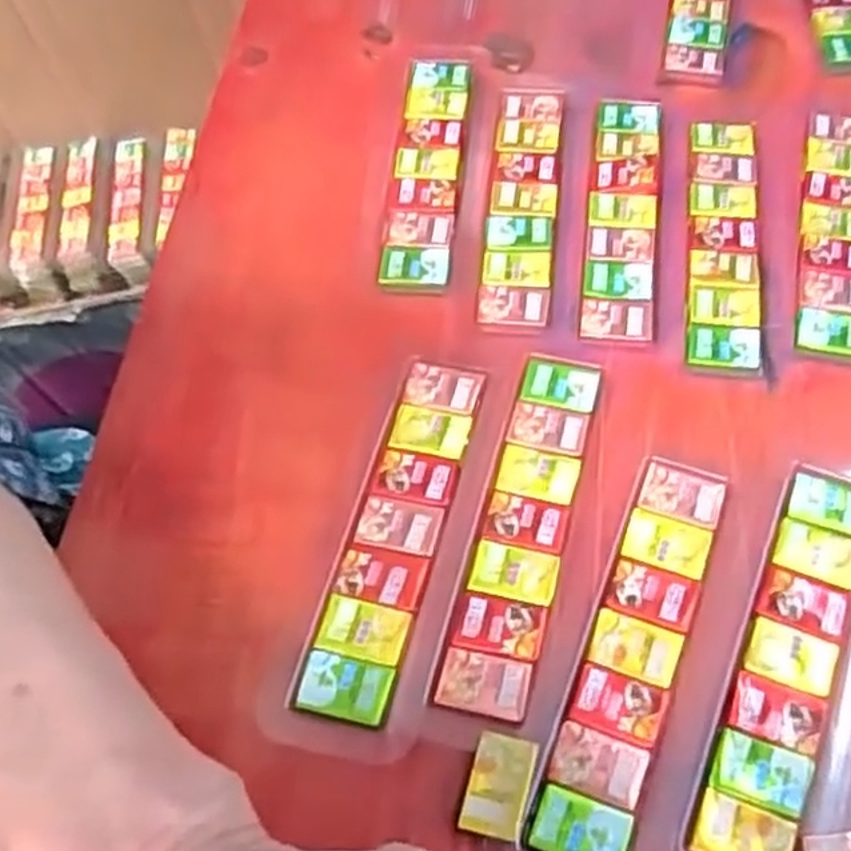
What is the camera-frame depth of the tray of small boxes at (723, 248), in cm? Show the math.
Opposite edges: (725, 122), (723, 372)
Actual size parallel to the image plane ≈ 9.7 cm
Size in the image = √((725 - 723)² + (372 - 122)²) = 250 px
Focal length ≈ 880 px
Depth = focal length × actual size / size in the image = 880 × 9.7 / 250 = 34.1 cm
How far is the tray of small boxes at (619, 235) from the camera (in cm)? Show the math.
Opposite edges: (629, 100), (615, 340)
Actual size parallel to the image plane ≈ 9.4 cm
Size in the image = √((629 - 615)² + (340 - 100)²) = 240 px
Depth = focal length × actual size / size in the image = 880 × 9.4 / 240 = 34.5 cm
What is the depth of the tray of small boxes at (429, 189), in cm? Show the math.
Opposite edges: (438, 59), (412, 289)
Actual size parallel to the image plane ≈ 9.4 cm
Size in the image = √((438 - 412)² + (289 - 59)²) = 231 px
Depth = focal length × actual size / size in the image = 880 × 9.4 / 231 = 35.8 cm
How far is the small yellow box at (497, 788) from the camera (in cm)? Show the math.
Opposite edges: (512, 736), (486, 837)
Actual size parallel to the image plane ≈ 2.8 cm
Size in the image = √((512 - 486)² + (837 - 736)²) = 104 px
Depth = focal length × actual size / size in the image = 880 × 2.8 / 104 = 23.7 cm
